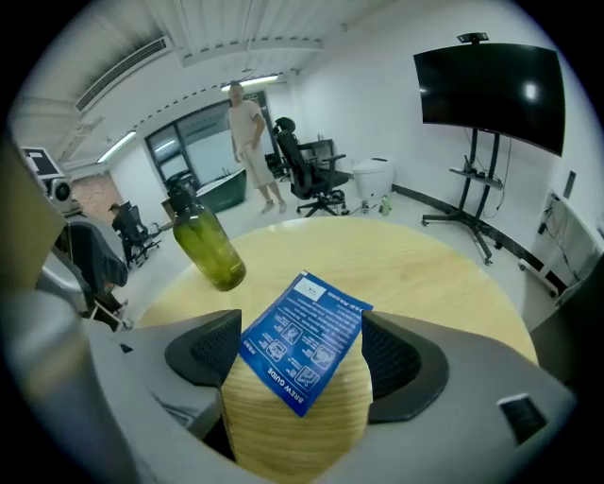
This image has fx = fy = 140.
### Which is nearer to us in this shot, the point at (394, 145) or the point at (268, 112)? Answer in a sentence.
The point at (394, 145) is in front.

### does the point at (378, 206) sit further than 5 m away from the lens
no

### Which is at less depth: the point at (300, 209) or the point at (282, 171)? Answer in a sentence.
It's the point at (300, 209).

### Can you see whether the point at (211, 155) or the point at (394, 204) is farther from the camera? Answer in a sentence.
The point at (211, 155) is further.

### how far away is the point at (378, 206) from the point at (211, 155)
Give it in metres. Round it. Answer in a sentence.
It's about 5.6 m.

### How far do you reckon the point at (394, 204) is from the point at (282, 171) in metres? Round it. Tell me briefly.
About 4.5 m.

